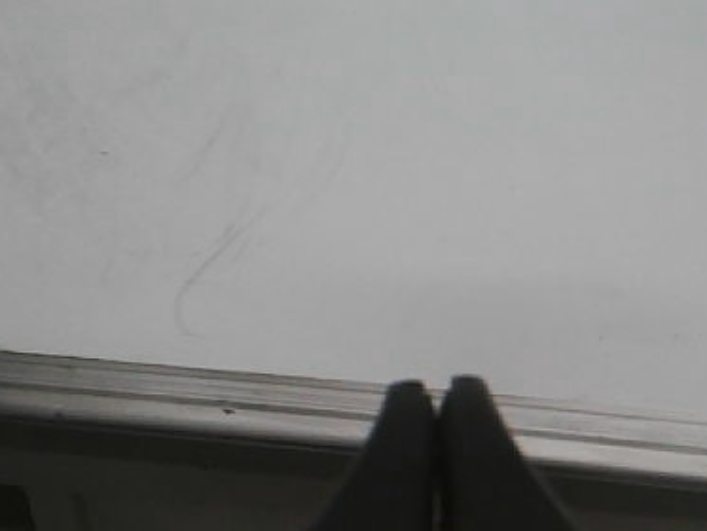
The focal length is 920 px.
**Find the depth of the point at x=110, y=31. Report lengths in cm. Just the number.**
32.9

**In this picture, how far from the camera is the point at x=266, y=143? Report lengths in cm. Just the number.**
30.8

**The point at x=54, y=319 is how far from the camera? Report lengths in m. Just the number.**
0.316

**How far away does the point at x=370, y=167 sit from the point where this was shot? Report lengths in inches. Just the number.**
11.7

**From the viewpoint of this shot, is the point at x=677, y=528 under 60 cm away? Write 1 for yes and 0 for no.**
1

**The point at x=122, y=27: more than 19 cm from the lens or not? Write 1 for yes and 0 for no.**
1

